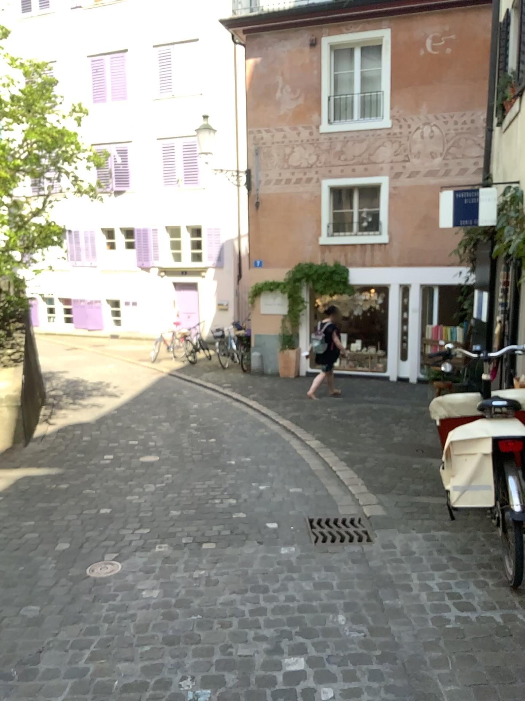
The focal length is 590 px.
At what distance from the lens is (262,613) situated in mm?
2740

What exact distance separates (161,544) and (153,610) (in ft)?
2.57

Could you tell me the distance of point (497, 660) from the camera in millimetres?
2316

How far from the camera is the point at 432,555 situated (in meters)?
3.29

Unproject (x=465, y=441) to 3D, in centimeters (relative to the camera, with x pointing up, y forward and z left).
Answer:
(-44, 279, -96)

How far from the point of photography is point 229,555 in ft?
11.1

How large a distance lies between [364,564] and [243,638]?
37.9 inches

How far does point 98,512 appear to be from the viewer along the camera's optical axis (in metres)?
4.18

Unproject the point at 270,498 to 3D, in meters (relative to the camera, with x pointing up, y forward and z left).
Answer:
(-1.13, 4.41, -0.05)

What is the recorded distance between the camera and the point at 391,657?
2.36m

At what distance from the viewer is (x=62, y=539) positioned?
3711 mm

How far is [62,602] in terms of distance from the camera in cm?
291

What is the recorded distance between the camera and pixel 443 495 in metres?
4.24

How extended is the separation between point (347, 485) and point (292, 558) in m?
1.45

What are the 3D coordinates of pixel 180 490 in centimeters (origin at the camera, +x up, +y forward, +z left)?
(-112, 462, 66)
